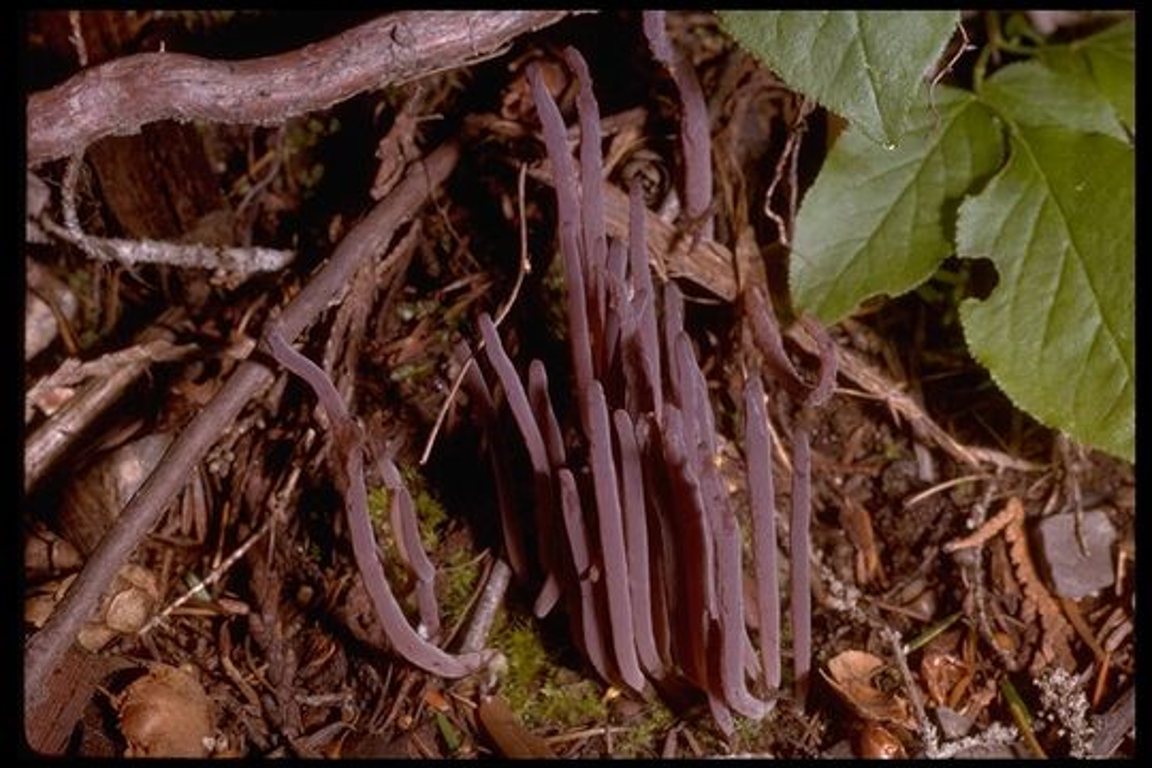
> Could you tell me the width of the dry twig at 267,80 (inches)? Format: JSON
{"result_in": 0.4}
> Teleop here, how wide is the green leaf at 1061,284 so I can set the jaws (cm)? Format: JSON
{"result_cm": 2.9}
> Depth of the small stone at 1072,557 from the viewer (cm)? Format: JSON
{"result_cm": 31.1}
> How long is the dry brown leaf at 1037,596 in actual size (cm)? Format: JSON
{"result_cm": 3.0}
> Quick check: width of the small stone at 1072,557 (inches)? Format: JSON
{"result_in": 0.5}
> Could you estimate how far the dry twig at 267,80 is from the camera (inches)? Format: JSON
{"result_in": 10.8}
